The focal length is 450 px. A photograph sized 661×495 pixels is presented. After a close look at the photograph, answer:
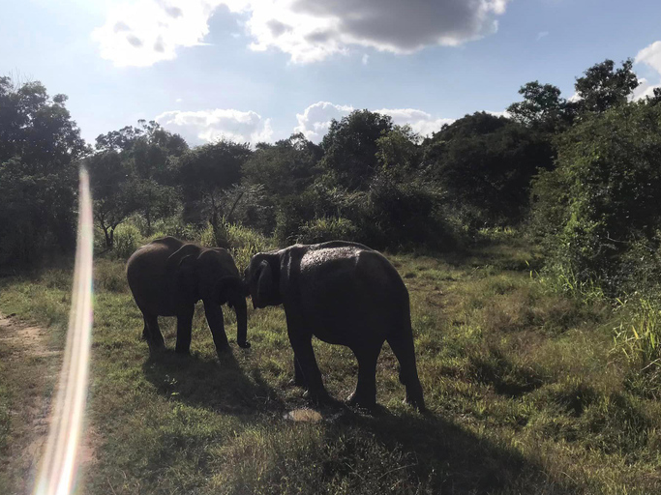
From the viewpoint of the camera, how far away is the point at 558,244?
1109cm

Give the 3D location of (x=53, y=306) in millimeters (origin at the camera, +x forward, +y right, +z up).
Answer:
(9660, -6013, -1292)

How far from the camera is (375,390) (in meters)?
4.92

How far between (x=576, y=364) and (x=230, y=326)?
5.88m

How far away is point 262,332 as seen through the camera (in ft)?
26.7

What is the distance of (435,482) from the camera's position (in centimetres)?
363

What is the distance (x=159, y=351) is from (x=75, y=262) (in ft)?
35.9

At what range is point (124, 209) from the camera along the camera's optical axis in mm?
19925

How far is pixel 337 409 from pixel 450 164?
967 inches

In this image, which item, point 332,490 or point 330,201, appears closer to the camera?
point 332,490

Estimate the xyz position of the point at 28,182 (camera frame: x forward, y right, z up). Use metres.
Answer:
(16.16, -10.98, 2.38)

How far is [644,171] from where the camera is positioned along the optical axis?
9236mm

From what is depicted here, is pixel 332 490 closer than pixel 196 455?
Yes

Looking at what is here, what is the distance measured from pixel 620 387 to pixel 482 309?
3.68 metres

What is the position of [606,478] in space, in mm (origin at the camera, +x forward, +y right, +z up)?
(3683, 2256, -1888)

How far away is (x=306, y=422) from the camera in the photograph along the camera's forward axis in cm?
442

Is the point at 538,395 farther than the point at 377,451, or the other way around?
the point at 538,395

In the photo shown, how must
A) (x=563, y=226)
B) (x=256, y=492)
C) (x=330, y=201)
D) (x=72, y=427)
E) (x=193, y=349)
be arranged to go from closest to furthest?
(x=256, y=492) → (x=72, y=427) → (x=193, y=349) → (x=563, y=226) → (x=330, y=201)

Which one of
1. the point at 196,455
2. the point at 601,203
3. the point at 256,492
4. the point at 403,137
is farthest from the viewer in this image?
the point at 403,137

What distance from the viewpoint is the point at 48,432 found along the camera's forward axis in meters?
4.72

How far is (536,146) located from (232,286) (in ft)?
81.3

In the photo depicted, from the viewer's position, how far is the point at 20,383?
593 cm

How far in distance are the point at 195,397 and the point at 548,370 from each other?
181 inches
